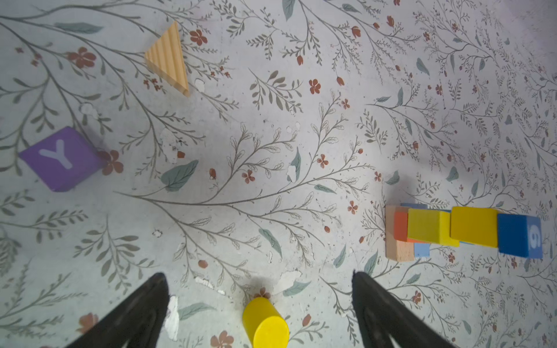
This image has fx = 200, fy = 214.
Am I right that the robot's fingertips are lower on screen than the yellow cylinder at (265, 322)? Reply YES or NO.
NO.
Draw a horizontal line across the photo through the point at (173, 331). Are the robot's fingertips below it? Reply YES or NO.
NO.
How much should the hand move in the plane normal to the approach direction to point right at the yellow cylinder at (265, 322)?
0.3 cm to the right; 7.4 cm down.
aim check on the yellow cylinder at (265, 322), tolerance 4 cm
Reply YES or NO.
NO.
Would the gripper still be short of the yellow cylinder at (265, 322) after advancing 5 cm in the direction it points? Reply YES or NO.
NO.
